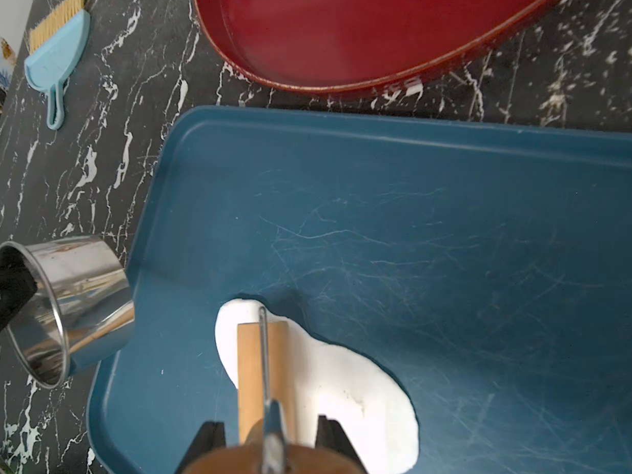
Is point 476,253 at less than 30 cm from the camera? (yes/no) Yes.
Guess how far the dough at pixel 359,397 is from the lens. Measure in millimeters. Somewhere near 188 mm.
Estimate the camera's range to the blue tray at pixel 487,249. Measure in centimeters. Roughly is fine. Its depth is about 18 cm.
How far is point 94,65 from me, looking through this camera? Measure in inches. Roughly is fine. 14 in, roughly.
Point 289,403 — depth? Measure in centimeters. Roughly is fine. Around 18 cm.
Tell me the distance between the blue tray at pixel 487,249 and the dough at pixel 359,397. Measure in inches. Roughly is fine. 4 in or so.
